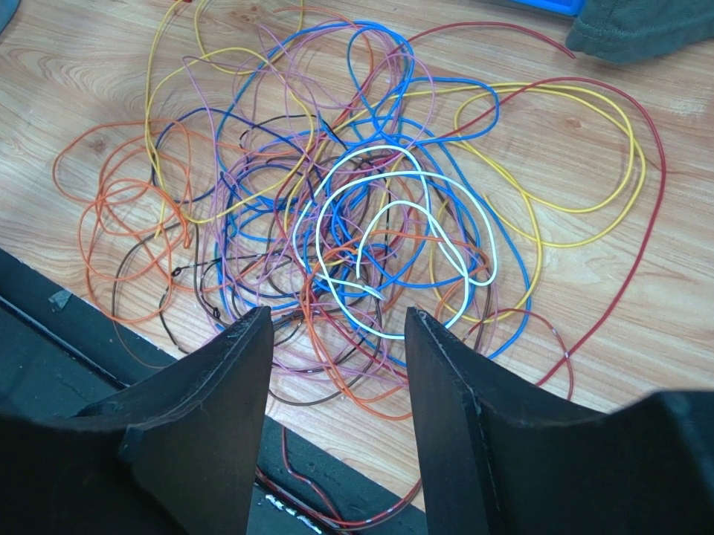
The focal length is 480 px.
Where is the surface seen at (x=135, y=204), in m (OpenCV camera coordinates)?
(-0.177, -0.050, 0.376)

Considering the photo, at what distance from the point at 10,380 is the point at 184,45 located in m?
0.309

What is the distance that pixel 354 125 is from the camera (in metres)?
0.350

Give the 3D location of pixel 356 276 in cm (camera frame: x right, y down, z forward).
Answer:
(-0.1, 0.6, 32.0)

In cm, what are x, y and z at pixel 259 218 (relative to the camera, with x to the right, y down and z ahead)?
(-7.1, -3.5, 34.6)

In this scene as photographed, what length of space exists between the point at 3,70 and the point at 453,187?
45.4 cm

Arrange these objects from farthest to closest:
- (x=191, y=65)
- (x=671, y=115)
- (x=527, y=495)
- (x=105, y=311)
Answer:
1. (x=191, y=65)
2. (x=105, y=311)
3. (x=671, y=115)
4. (x=527, y=495)

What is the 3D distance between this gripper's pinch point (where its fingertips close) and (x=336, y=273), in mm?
174

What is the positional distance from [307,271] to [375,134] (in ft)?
0.338

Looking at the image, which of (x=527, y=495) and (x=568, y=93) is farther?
(x=568, y=93)

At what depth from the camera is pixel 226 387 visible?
9.1 cm

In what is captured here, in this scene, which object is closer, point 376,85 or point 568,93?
point 568,93

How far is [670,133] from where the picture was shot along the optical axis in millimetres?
304

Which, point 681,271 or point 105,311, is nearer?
point 681,271

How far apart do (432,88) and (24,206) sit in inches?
13.99

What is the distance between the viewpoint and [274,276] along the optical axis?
0.331m

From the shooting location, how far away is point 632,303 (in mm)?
283

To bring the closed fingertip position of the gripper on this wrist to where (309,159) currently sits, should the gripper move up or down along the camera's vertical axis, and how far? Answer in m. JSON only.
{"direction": "up", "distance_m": 0.093}

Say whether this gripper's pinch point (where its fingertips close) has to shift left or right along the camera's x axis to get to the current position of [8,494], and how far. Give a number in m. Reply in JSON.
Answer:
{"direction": "left", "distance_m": 0.022}

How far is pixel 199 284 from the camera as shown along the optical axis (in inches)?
13.49

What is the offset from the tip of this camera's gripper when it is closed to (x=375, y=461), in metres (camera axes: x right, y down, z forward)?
(0.018, 0.100, 0.139)

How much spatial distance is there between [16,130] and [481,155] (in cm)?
41.5

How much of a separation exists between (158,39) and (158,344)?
27.4 centimetres

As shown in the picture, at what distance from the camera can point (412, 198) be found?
32.6 cm

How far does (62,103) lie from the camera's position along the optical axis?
42.4 cm

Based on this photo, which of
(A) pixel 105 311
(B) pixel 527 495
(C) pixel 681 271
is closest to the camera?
(B) pixel 527 495

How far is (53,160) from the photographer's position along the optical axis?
408mm
